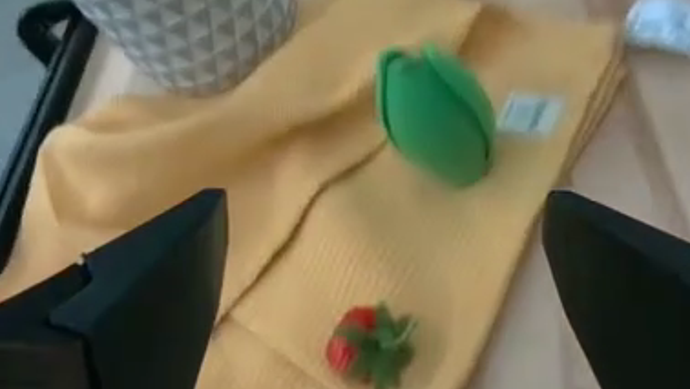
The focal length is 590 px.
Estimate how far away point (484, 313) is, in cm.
26.6
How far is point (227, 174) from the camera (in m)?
0.356
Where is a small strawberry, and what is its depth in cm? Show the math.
Location: (365, 344)
Edges: (335, 329), (408, 366)
Size in the image = √((408 - 335)² + (366 - 329)²) = 82 px
Physical size ≈ 3.6 cm
Distance = focal length · physical size / size in the image = 590 · 3.6 / 82 = 25.9 cm
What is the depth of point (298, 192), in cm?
33.3
